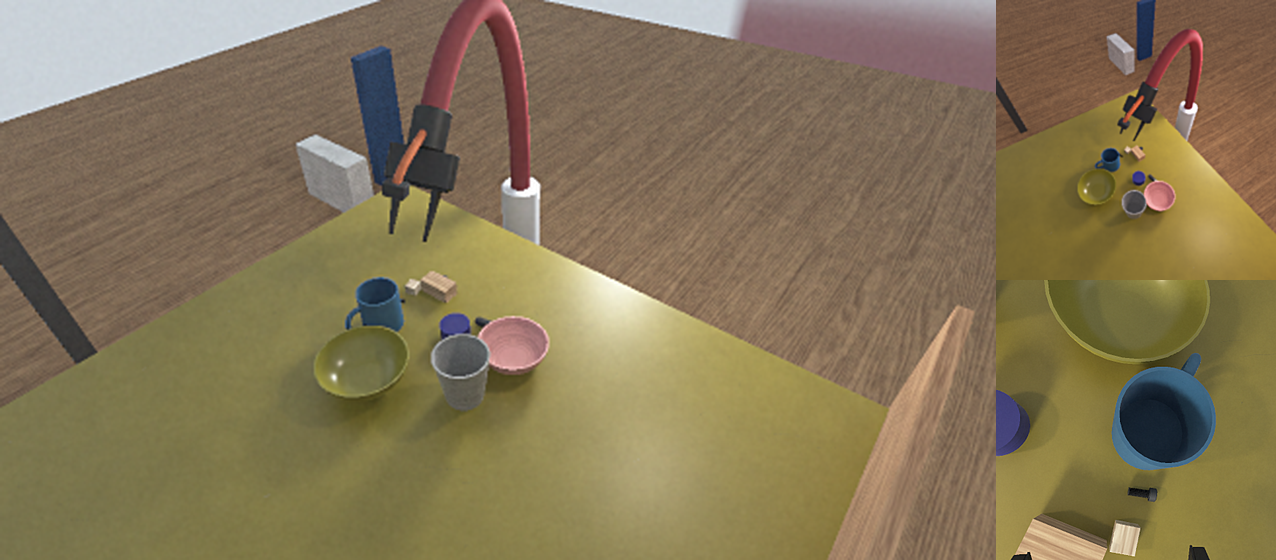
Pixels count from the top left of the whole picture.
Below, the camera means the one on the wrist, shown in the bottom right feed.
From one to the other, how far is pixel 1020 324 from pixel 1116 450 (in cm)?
16.1

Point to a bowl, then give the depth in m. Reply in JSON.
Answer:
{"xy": [1130, 315], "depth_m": 0.278}

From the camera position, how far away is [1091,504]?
0.773 feet

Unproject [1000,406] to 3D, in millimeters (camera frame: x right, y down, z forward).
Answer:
(-111, -11, 215)

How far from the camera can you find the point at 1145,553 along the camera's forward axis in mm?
232

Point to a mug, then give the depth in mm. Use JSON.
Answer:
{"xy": [1164, 418], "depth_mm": 258}

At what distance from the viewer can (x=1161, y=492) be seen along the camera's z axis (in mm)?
246

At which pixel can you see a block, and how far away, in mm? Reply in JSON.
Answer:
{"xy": [1060, 542], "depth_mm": 200}

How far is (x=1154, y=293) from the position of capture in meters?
0.286

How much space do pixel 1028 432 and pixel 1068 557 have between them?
0.373 feet

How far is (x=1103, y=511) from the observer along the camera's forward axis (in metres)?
0.236

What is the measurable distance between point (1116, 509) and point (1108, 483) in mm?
24

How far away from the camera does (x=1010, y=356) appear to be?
256 mm

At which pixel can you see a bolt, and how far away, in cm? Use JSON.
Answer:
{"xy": [1143, 493], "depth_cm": 23.4}

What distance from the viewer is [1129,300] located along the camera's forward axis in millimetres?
282

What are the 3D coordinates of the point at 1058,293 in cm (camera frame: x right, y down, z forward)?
(-7.2, -11.9, 24.3)

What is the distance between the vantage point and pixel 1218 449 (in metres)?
0.262

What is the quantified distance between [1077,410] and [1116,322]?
10.5cm
